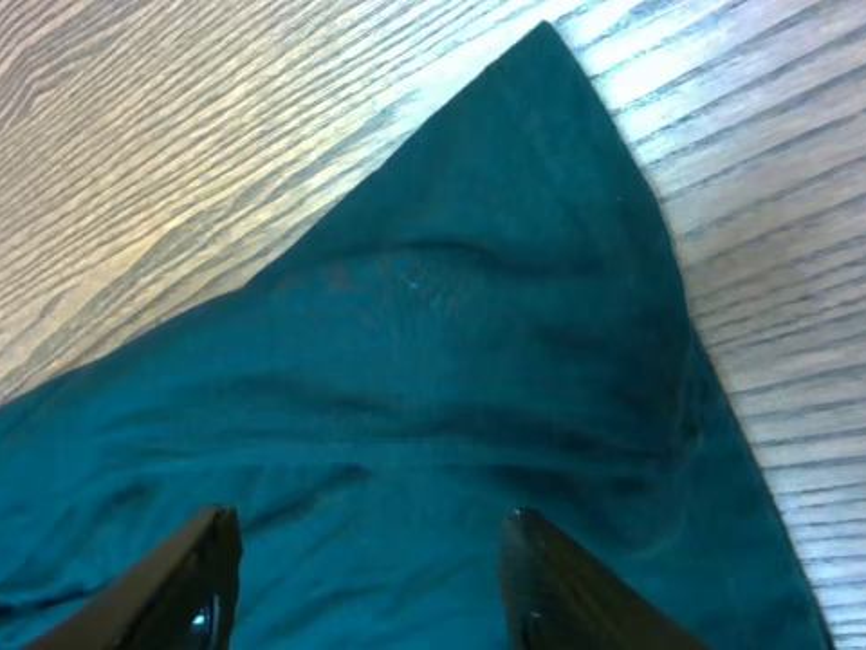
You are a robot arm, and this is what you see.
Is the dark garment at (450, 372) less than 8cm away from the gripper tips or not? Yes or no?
no
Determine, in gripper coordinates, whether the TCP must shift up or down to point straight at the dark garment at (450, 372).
down
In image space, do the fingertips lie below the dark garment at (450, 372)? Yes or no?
yes
